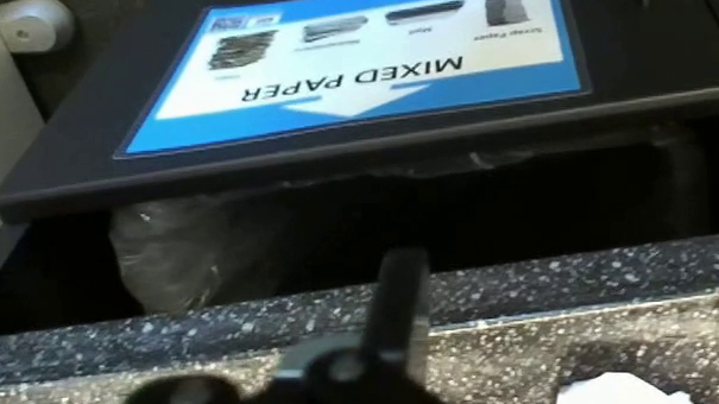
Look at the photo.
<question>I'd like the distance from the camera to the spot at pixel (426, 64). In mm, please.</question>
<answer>About 567 millimeters</answer>
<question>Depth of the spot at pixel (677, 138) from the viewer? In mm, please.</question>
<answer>About 506 millimeters</answer>
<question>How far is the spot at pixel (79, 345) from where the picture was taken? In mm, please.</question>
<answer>About 395 millimeters</answer>
